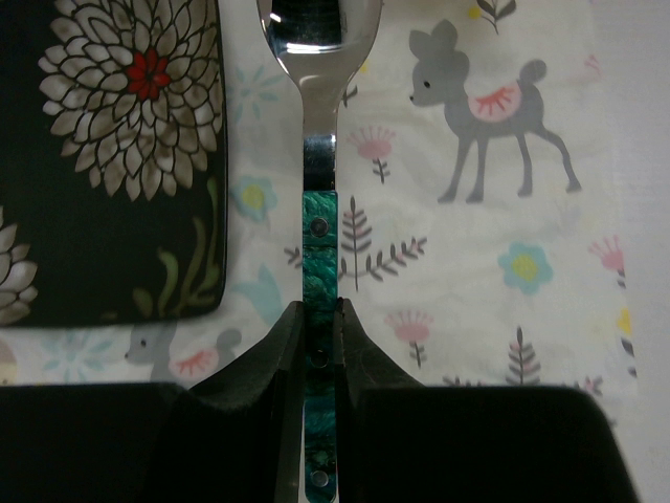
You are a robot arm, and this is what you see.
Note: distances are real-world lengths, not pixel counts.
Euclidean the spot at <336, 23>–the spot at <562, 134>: 13.9 centimeters
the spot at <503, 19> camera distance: 21.7 centimeters
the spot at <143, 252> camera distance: 22.9 centimeters
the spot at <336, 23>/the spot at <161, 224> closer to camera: the spot at <336, 23>
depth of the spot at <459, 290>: 21.4 centimeters
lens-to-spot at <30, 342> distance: 24.1 centimeters
